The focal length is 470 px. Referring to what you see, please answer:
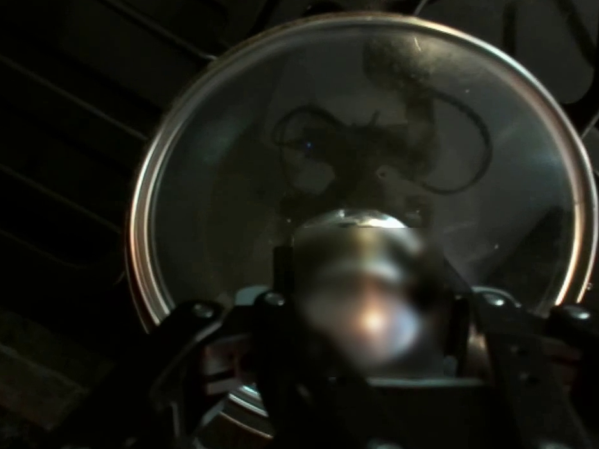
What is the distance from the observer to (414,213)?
19.4 centimetres

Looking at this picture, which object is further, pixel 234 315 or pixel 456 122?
pixel 456 122

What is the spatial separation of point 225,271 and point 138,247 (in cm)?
3.7

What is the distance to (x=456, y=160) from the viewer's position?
7.50 inches

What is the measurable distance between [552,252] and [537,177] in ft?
0.100

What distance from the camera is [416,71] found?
181 millimetres

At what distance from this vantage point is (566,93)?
0.270 metres

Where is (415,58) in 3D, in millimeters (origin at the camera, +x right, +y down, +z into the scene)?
(43, -62, 179)

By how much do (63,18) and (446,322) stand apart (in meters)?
0.295

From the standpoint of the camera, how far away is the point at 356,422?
75 mm

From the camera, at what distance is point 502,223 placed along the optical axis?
0.637ft

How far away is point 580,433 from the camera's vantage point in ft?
0.247

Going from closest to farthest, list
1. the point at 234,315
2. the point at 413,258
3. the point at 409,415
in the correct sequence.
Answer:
1. the point at 409,415
2. the point at 234,315
3. the point at 413,258

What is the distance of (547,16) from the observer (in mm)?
288

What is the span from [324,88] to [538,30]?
0.176 m

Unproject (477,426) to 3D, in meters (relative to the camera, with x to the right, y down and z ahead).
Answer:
(0.032, 0.036, 0.086)

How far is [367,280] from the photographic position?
5.93 inches

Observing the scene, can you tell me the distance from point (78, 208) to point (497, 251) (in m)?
0.201

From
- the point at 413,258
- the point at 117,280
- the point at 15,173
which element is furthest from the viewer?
the point at 117,280

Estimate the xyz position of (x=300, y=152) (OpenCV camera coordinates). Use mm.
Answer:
(0, -29, 191)

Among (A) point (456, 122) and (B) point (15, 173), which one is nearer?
(A) point (456, 122)

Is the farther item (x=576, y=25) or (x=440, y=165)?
(x=576, y=25)

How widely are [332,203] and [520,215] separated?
7.4 cm
